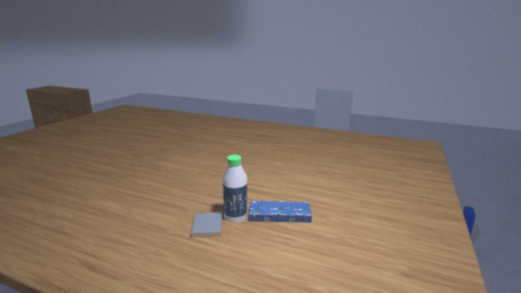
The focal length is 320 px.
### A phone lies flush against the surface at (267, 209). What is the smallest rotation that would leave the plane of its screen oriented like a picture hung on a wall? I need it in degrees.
90 deg.

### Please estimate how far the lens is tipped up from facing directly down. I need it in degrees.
70 deg.

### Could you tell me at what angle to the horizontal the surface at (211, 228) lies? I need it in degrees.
2 deg.

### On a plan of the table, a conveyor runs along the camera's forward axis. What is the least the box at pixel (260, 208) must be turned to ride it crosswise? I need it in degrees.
2 deg.

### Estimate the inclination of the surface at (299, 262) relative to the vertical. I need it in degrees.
90 deg.

